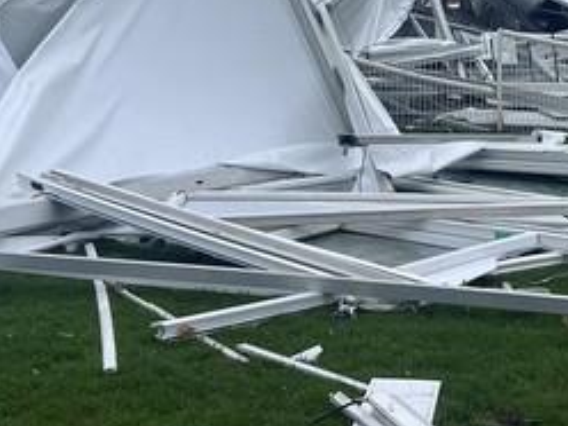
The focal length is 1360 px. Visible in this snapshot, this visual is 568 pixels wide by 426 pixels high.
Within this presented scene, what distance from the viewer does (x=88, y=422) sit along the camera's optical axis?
502 centimetres

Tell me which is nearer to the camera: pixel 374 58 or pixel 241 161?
pixel 241 161

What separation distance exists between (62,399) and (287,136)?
5551mm

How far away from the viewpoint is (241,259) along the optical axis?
7.00 meters

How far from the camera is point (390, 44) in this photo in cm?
1873

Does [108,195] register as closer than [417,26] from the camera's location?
Yes

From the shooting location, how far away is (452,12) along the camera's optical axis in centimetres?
2733

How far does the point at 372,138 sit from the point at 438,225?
2472mm

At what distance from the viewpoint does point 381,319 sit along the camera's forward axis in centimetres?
636

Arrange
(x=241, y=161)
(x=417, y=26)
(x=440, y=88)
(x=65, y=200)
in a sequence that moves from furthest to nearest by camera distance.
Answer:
(x=417, y=26), (x=440, y=88), (x=241, y=161), (x=65, y=200)

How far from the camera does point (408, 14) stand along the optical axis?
70.6 feet

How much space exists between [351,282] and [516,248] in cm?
141

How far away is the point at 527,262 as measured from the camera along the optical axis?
7379 millimetres

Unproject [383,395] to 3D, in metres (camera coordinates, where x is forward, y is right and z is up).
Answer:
(4.96, 0.36, -0.66)

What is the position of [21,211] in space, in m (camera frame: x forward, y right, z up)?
(7.89, -1.48, 0.01)

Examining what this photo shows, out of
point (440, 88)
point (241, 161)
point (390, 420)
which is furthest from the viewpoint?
point (440, 88)

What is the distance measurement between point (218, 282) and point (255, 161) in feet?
11.2

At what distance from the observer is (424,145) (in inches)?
417

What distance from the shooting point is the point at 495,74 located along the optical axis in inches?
678

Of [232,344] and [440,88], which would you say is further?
[440,88]

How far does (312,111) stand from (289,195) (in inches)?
92.7

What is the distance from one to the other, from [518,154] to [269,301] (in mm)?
4365

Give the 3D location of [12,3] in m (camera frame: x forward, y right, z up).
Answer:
(10.15, -1.98, 1.54)
